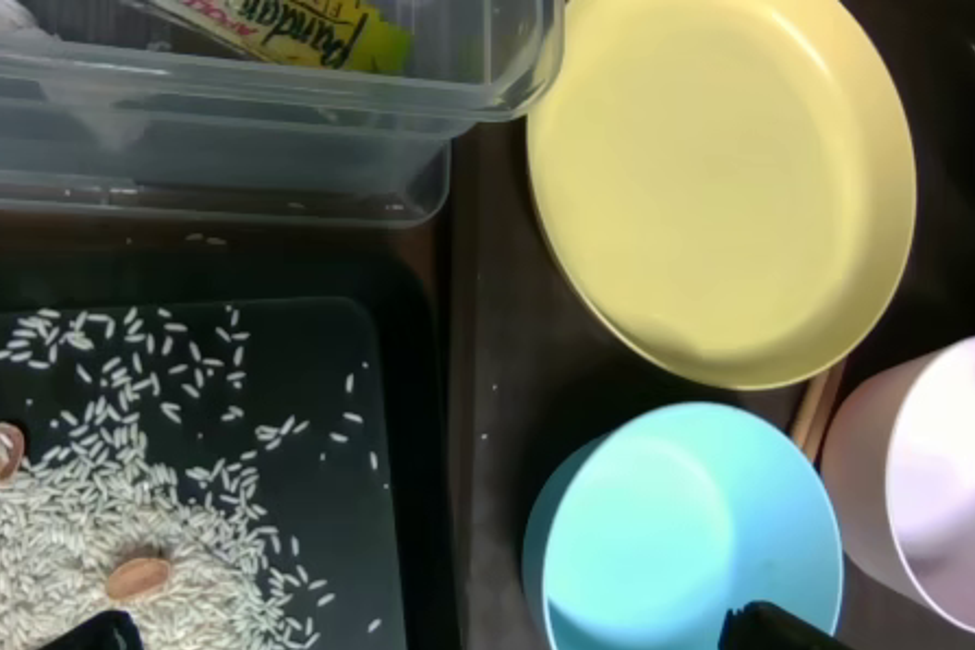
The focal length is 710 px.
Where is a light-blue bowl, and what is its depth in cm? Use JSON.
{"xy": [681, 531], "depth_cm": 29.0}
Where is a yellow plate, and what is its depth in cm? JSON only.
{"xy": [725, 177], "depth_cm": 30.5}
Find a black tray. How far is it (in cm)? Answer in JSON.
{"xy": [339, 319], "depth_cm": 25.8}
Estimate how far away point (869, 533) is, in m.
0.29
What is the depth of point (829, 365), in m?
0.29
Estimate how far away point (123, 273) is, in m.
0.23
